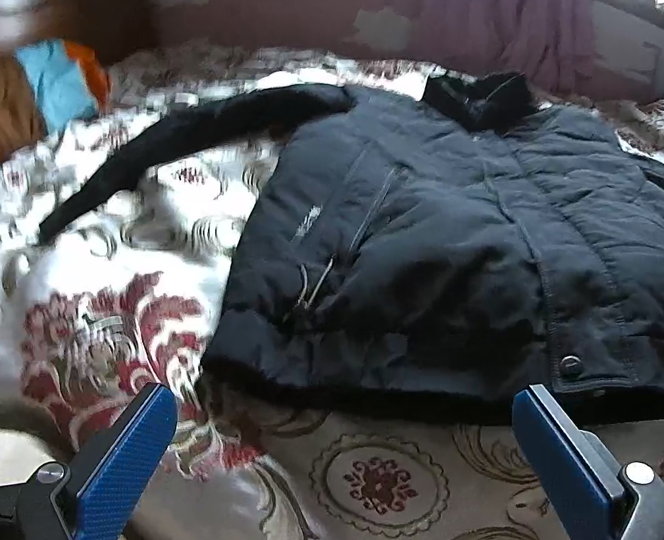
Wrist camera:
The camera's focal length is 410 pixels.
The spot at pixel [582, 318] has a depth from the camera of 21 centimeters.
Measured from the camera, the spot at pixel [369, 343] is 21 centimeters away.
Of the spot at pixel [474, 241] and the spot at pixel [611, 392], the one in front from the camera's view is the spot at pixel [611, 392].
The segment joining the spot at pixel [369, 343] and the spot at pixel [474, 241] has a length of 9 centimeters.
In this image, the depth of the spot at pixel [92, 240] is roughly 27 centimeters.
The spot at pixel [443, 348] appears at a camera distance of 21 centimeters.
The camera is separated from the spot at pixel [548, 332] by 21 centimeters.
